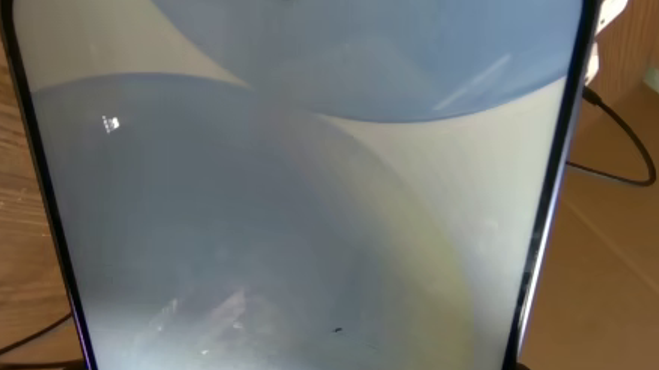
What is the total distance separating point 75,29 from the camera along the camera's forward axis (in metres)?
0.060

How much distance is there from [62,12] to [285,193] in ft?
0.120

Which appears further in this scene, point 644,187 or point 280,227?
point 644,187

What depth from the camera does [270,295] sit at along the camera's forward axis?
0.076 metres

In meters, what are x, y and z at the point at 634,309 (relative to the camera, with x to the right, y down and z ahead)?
(0.483, 0.200, 0.811)

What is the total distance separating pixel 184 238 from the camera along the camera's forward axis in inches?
2.81

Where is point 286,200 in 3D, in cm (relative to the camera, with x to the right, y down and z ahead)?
(-0.6, 0.2, 7.0)

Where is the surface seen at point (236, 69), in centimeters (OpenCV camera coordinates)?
(-1.2, -1.5, 6.3)

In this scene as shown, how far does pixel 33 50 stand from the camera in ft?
0.199

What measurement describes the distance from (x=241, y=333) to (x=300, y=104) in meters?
0.039

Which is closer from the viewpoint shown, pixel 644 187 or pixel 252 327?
pixel 252 327

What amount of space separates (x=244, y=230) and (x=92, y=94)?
0.092ft

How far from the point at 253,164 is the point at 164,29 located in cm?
2.1

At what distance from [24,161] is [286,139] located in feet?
0.758

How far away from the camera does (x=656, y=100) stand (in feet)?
2.816

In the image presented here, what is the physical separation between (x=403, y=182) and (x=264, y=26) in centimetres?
2.8

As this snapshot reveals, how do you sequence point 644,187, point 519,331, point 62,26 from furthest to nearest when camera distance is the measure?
point 644,187 → point 519,331 → point 62,26

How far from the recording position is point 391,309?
0.078m

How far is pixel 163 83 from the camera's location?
63 mm

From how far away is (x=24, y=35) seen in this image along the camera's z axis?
0.196 ft

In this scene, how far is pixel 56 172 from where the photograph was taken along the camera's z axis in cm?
6.6

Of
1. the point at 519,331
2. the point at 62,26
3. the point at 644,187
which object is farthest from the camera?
the point at 644,187

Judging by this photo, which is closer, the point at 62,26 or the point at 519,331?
the point at 62,26
